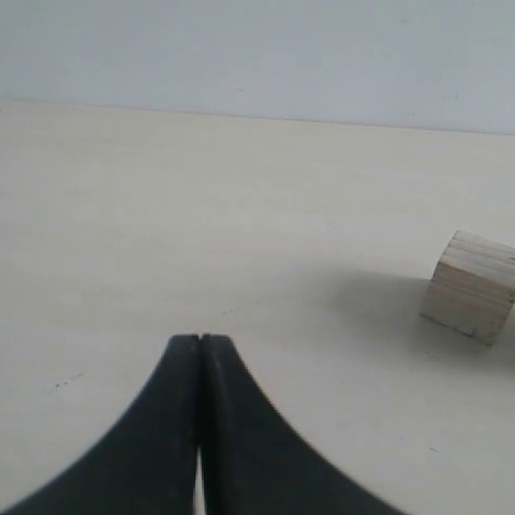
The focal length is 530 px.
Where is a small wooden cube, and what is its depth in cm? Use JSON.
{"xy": [476, 281], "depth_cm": 34.5}
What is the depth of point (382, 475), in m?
0.283
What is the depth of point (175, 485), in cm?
6.3
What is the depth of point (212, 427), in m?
0.086
